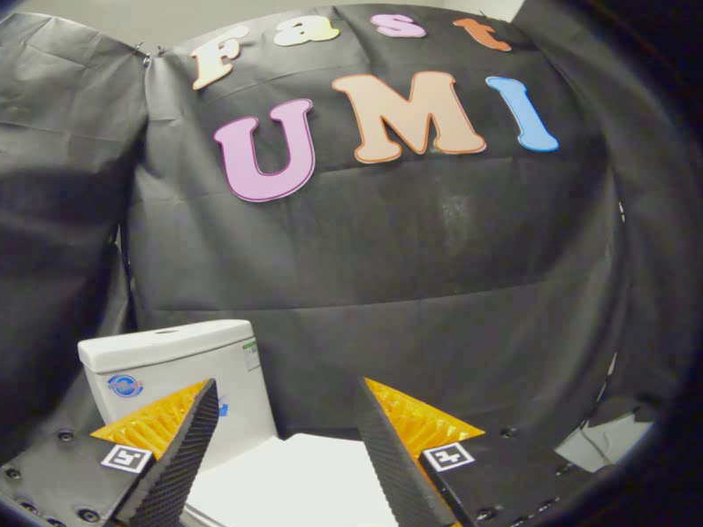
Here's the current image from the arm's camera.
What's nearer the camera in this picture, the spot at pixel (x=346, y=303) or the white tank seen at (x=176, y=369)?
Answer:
The white tank seen at (x=176, y=369).
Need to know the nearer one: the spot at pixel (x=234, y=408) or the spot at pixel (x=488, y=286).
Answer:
The spot at pixel (x=234, y=408).
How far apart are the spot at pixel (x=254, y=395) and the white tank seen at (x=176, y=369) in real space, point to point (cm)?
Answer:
19.8 cm.
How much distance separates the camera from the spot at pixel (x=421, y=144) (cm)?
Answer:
60.3 cm.
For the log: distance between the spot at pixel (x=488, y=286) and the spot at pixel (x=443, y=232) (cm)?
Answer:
17.4 cm.
